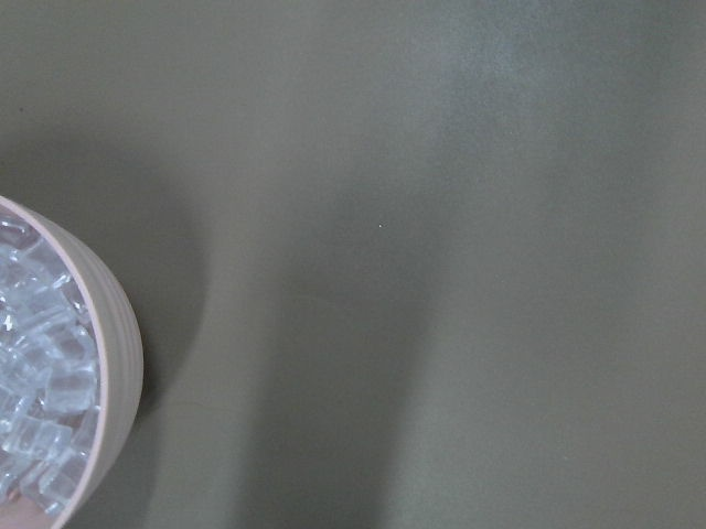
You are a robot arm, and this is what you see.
Quick one: depth of the spot at pixel 324,147?
[A] 6 in [B] 13 in
Answer: B
Find the depth of the spot at pixel 132,185.
[A] 14 in [B] 7 in
Answer: A
For this image, determine the depth of the spot at pixel 180,95.
[A] 50 in [B] 26 in [C] 13 in
Answer: C
